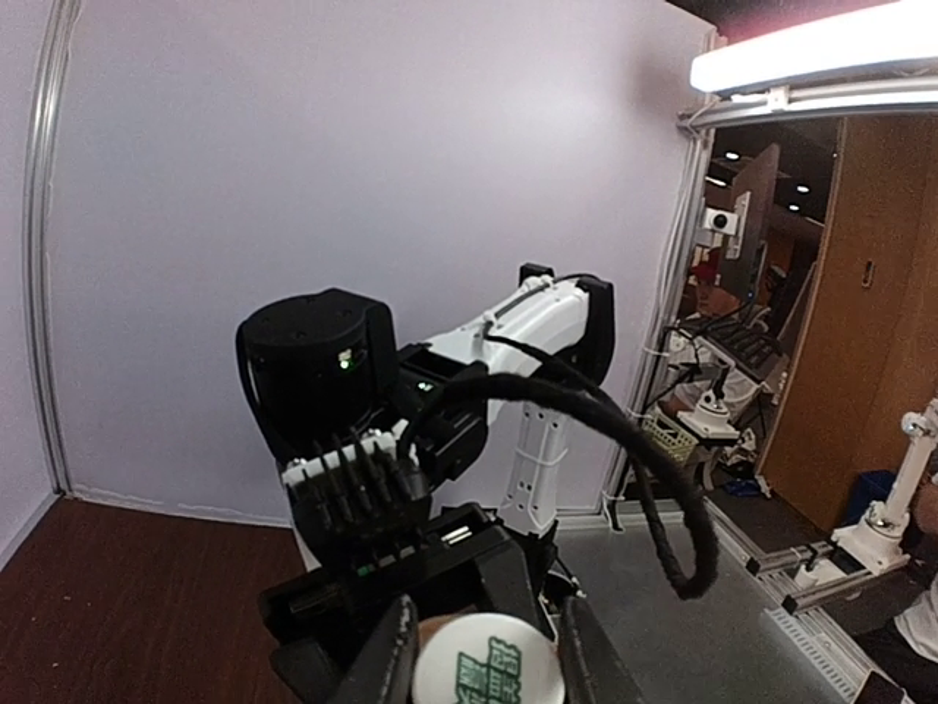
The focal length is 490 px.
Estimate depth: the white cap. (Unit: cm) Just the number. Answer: 7.6
